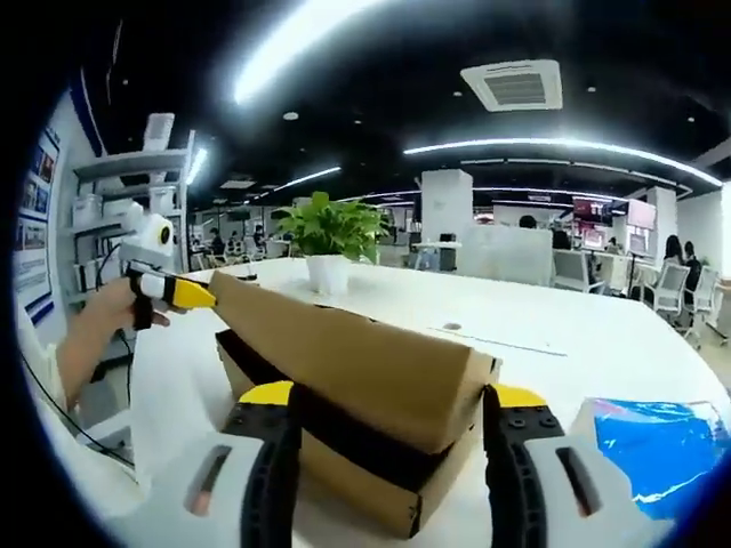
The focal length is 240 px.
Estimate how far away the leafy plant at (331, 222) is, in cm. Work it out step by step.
True size ≈ 16.9 cm
Edge pixels: (328, 254), (334, 202)
Size in the image = √((334 - 328)² + (254 - 202)²) = 52 px
Distance from the camera = focal length × true size / size in the image = 240 × 16.9 / 52 = 78.0 cm
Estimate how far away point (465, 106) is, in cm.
233.1
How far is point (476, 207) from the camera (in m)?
5.547
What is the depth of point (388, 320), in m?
0.557
